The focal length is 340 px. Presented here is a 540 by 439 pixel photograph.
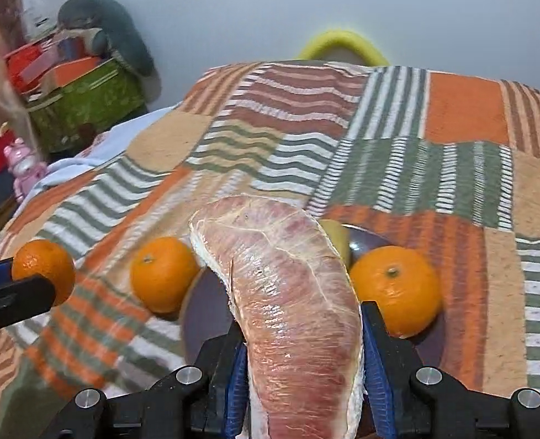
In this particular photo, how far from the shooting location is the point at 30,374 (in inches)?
8.58

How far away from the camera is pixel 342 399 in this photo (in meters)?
0.085

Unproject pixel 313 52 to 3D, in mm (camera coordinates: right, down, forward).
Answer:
(150, -628, 1172)

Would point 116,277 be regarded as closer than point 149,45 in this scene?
Yes

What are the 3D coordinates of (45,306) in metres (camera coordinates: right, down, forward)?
(-0.107, 0.039, 0.131)

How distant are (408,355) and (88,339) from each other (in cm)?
27.4

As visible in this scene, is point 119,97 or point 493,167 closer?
point 493,167

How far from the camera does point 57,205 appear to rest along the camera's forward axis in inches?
15.28

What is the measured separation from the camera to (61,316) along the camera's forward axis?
0.279 meters

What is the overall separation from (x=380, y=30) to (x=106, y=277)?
118.2cm

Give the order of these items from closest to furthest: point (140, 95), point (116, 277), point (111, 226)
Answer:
point (116, 277)
point (111, 226)
point (140, 95)

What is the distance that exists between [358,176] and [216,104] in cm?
26.6

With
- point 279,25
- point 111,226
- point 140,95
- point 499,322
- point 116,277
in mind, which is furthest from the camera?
point 140,95

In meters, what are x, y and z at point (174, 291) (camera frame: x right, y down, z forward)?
(-0.074, 0.054, 0.253)

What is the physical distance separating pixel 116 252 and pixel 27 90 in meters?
1.492

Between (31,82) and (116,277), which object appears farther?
(31,82)

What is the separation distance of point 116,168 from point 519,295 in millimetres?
473

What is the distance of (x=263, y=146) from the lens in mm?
431

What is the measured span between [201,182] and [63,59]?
1.319 metres

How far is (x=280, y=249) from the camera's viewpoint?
0.356 ft

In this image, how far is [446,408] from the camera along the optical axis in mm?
59

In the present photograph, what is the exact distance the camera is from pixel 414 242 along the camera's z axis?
0.280 meters

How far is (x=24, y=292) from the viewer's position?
4.82 inches
